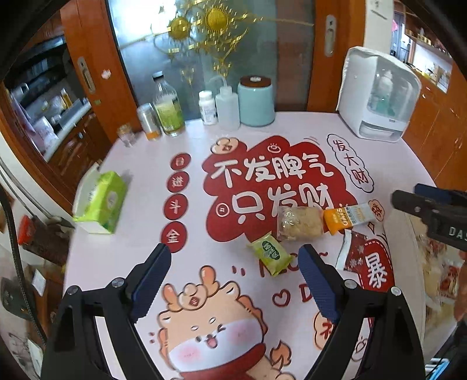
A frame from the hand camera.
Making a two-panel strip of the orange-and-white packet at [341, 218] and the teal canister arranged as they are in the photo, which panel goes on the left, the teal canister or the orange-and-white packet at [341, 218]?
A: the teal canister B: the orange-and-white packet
A
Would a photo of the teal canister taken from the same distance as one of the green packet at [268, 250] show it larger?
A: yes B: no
A
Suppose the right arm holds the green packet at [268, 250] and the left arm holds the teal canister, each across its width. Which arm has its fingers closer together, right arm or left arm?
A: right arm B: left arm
A
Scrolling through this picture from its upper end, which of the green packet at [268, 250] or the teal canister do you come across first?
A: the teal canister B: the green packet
A
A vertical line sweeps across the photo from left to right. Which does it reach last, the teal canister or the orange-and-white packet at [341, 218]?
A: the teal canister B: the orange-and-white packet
B
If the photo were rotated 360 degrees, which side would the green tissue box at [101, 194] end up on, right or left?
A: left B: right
A
